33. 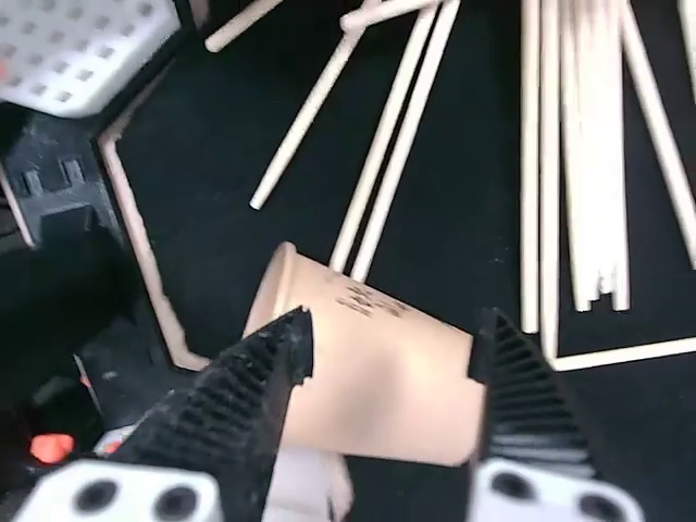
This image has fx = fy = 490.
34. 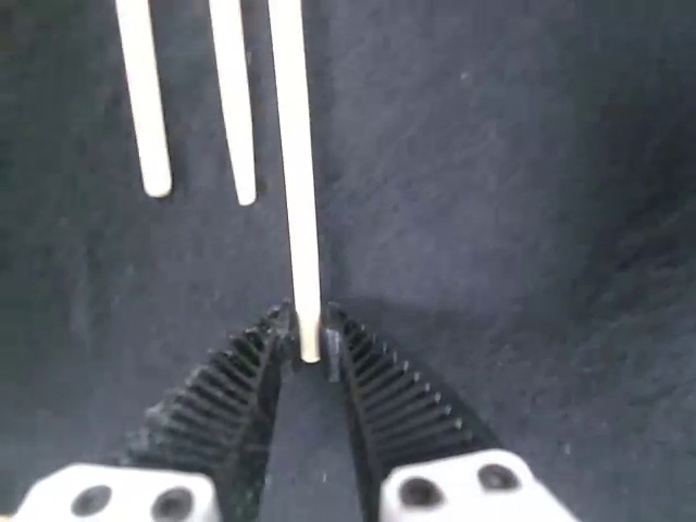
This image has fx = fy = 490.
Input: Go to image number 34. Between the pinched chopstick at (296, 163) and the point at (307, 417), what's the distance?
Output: About 7.7 centimetres apart.
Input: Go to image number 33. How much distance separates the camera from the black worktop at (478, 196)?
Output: Looks like 20.8 centimetres.
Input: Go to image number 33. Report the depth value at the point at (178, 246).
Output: 20.9 centimetres.
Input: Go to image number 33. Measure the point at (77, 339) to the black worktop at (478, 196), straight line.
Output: About 16.8 centimetres apart.
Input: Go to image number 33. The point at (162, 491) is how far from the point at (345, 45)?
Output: They're about 16.7 centimetres apart.
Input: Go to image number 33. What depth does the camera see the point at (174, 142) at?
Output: Maybe 19.8 centimetres.
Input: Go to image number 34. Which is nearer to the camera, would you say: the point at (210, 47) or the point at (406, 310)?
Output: It's the point at (210, 47).
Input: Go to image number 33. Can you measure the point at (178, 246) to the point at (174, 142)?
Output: About 4.3 centimetres apart.
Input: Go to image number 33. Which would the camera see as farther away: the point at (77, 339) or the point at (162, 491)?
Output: the point at (77, 339)
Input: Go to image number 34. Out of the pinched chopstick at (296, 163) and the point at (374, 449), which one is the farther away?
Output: The pinched chopstick at (296, 163) is the more distant one.
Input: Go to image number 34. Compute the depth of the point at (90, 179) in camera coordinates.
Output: 12.2 centimetres.
